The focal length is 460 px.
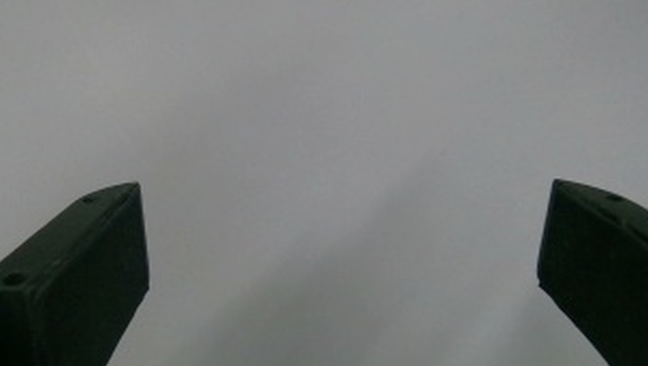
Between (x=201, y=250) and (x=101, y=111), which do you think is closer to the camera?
(x=201, y=250)

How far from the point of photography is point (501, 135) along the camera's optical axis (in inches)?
6.68

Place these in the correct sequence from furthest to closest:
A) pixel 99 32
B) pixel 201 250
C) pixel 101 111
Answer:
pixel 99 32, pixel 101 111, pixel 201 250

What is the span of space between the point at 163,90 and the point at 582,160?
0.517 ft

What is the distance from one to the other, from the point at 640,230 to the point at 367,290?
0.080 metres

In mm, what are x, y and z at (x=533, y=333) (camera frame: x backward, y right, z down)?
(-137, 60, 43)

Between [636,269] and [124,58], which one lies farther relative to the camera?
[124,58]

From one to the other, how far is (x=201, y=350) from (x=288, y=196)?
0.056m

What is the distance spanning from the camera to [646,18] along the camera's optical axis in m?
0.196

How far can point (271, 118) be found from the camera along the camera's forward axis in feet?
0.574

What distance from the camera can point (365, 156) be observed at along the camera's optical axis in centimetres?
16.6

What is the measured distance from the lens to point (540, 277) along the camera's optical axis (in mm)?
102

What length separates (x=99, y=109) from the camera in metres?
0.178

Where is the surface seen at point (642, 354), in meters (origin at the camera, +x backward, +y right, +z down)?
(-0.077, 0.050, 0.027)

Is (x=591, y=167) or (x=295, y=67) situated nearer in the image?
(x=591, y=167)

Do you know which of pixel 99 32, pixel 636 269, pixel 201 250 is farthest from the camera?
pixel 99 32

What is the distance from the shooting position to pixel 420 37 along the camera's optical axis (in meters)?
0.193

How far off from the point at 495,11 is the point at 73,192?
0.184 metres

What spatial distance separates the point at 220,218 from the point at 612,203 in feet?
0.365

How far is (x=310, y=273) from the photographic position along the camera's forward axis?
146 millimetres

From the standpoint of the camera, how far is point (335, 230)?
0.153 m

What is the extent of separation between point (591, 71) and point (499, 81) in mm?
36

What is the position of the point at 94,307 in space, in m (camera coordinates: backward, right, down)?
(-0.075, -0.038, 0.021)
